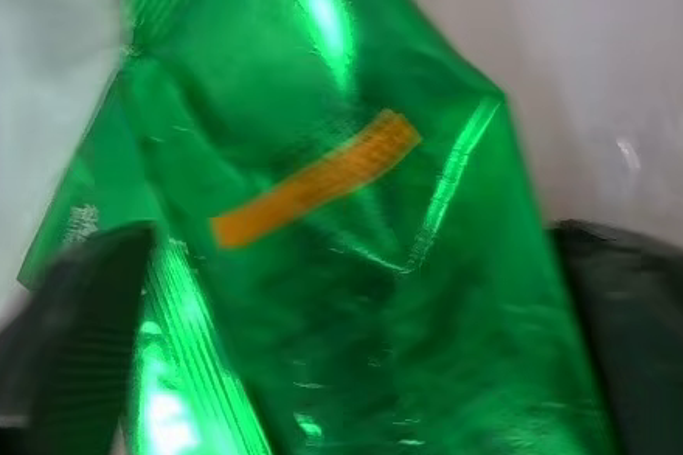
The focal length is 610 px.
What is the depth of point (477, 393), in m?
0.085
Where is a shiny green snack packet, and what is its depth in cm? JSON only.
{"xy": [332, 163], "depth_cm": 10.2}
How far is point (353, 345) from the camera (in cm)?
9.7
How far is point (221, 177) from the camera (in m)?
0.109
